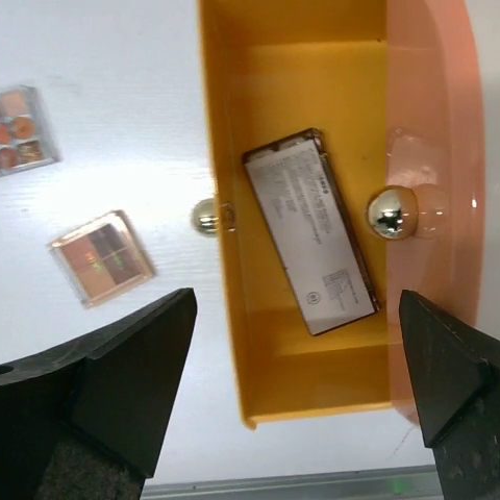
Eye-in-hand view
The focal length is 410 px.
If the shiny round knob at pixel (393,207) is tapped gently on its right side as the camera sees it, so it shifts a bit, are the long eyeshadow palette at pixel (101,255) and the shiny round knob closer together or further apart afterwards?
closer together

Suppose a depth sensor read the shiny round knob as exactly as far away as the long eyeshadow palette, and the reading for the long eyeshadow palette was accurate. Was the reading for the shiny round knob too low or too high?
too high

Should the operator aim the camera further left or right to frame the long eyeshadow palette in the middle?
left

Suppose the lens is sharp at the distance of the long eyeshadow palette. Is the shiny round knob blurry from being in front of the focus or behind the focus?
in front of the focus

If this picture were projected onto a screen, which side would the shiny round knob be on for the audience in front: left or right?
right

